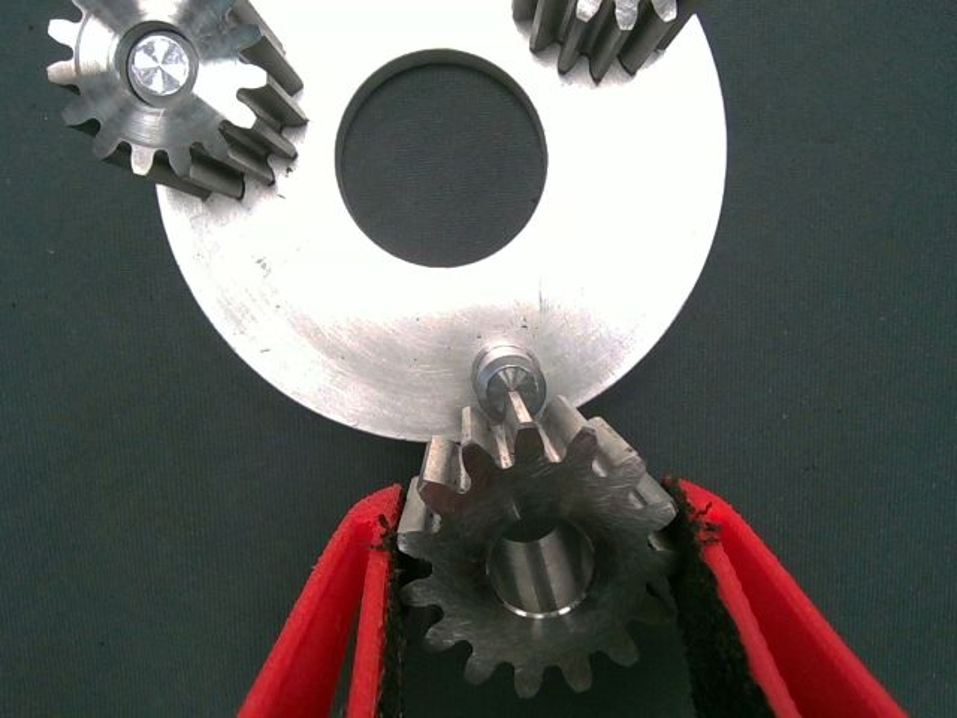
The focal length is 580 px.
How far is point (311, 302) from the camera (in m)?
0.138
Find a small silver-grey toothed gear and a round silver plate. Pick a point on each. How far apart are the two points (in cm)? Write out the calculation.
Small silver-grey toothed gear: pixel (533, 516), depth ≈ 8.1 cm
Round silver plate: pixel (361, 332), depth ≈ 13.9 cm
Difference across the image ≈ 4.7 cm
Depth difference = 13.9 - 8.1 = 5.8 cm
Total distance = √(difference across the image² + depth difference²) = √(4.7² + 5.8²) = 7.5 cm
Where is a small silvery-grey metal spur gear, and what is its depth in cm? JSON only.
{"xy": [184, 83], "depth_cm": 10.6}
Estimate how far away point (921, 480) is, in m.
0.151
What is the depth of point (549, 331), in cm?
14.0
